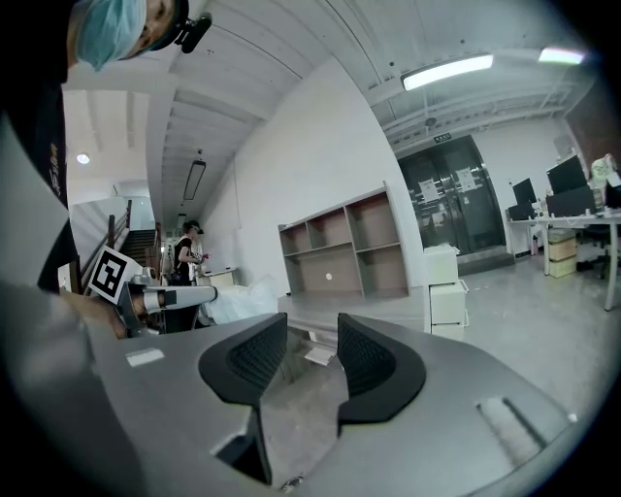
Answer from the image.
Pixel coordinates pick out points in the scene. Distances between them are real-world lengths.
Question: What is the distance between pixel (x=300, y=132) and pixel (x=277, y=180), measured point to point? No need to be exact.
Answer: 506 millimeters

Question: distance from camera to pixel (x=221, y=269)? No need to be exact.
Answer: 2658 millimeters

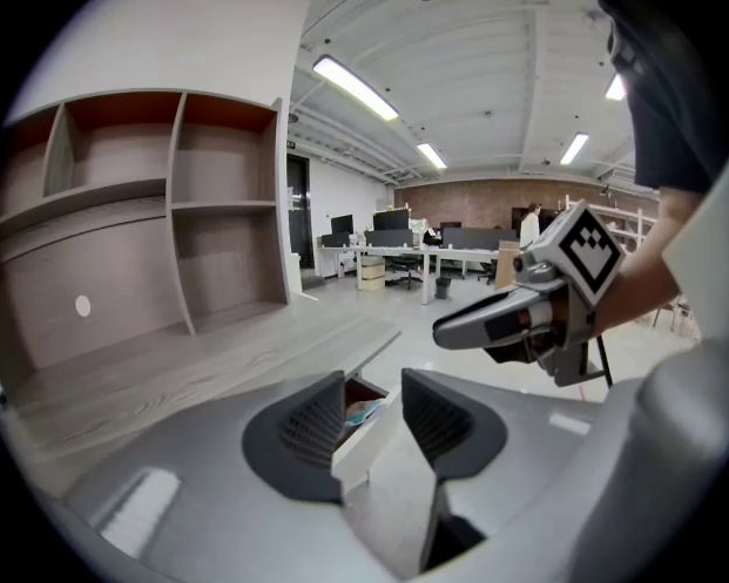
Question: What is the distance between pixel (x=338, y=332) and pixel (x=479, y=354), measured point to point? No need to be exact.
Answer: 1404 millimeters

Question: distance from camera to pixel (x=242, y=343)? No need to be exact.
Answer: 280 millimeters

